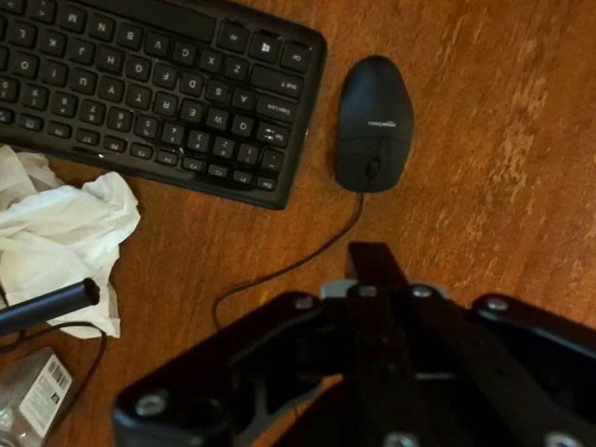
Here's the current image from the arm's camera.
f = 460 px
Operator: is the camera less than 90 centimeters away from the point at (383, 187)
Reply YES or NO.
Robot: YES
Operator: What's the depth to the point at (524, 71)?
Robot: 38.5 centimeters
Operator: Which of these two is further from the camera: the point at (177, 299), the point at (233, 424)?
Robot: the point at (177, 299)
Operator: What's the straight distance from the point at (383, 187) over to the point at (550, 250)?
Robot: 19.0 centimeters
Operator: What depth does the camera see the point at (382, 270) at?
Robot: 14.4 centimeters
Operator: Guess how far the point at (550, 250) is from the lens.
Robot: 44.1 centimeters
